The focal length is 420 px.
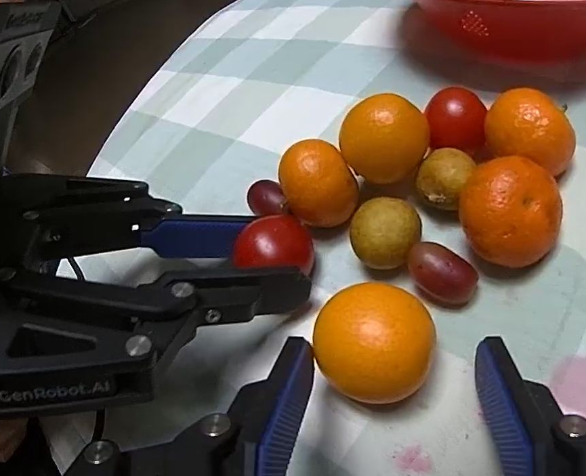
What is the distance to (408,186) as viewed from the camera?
0.574ft

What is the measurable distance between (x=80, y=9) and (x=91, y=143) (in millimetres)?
3964

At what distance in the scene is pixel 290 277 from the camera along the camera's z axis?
148 mm

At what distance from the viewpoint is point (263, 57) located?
0.31 meters

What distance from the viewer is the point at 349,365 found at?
0.11 metres

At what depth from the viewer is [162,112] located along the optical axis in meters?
0.33

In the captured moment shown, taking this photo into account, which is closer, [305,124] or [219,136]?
[305,124]

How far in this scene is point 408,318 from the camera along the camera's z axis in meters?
0.11

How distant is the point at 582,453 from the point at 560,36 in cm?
19.6

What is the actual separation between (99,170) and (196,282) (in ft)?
0.78

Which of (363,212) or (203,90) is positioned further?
(203,90)

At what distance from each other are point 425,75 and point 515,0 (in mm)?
82

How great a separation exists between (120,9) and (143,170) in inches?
161.06

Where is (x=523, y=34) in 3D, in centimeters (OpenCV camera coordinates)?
(11.0, -10.6, 16.7)

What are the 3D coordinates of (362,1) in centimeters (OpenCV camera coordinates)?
(5.0, -20.3, 31.1)

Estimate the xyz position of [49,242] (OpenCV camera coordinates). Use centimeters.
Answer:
(-10.3, 0.2, 15.2)

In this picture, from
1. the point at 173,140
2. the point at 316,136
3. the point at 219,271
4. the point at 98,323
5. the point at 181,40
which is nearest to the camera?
the point at 98,323

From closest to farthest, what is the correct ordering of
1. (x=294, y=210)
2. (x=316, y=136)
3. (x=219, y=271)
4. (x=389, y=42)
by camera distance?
(x=219, y=271)
(x=294, y=210)
(x=316, y=136)
(x=389, y=42)

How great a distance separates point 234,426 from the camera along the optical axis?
0.08 meters

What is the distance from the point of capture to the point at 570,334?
0.11 metres

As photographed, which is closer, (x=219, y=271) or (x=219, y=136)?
(x=219, y=271)

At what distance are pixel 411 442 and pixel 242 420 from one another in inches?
2.59

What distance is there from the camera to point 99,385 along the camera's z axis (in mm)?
96
